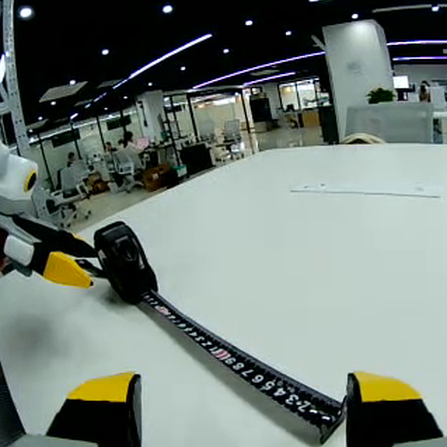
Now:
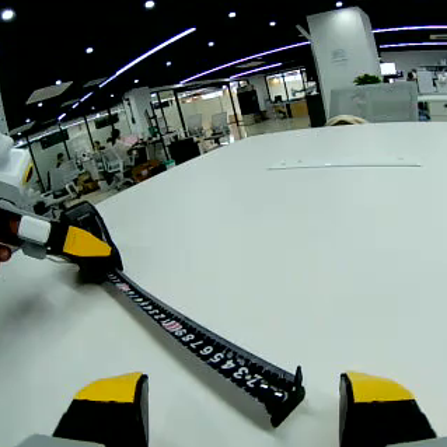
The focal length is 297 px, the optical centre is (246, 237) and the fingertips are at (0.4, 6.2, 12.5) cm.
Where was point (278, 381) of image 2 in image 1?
[325, 407]
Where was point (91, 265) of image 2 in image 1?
[125, 285]
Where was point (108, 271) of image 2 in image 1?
[144, 291]
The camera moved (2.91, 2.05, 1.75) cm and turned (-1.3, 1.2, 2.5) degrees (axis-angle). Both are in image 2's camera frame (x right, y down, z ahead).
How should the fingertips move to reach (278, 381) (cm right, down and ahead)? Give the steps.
Match in image 1: (325, 407)
Lens distortion: too large to triangulate
Estimated depth ≈ 13.1 cm
Right of the camera ≈ 1.5 cm
Down from the camera ≈ 7.0 cm
From the fingertips = (right, down, depth) - fingertips = (1.5, 7.0, 13.1) - (0.4, 6.2, 12.5) = (1.1, 0.8, 0.6) cm
Between the fingers? maybe
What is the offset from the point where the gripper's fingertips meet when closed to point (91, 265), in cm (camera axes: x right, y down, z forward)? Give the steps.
Match in image 1: (125, 285)
Lens distortion: too large to triangulate
Estimated depth ≈ 29.3 cm
Right of the camera ≈ -16.9 cm
Down from the camera ≈ 3.0 cm
From the fingertips = (right, down, depth) - fingertips = (-16.9, 3.0, 29.3) - (0.4, 6.2, 12.5) = (-17.3, -3.2, 16.8) cm
Between the fingers? no
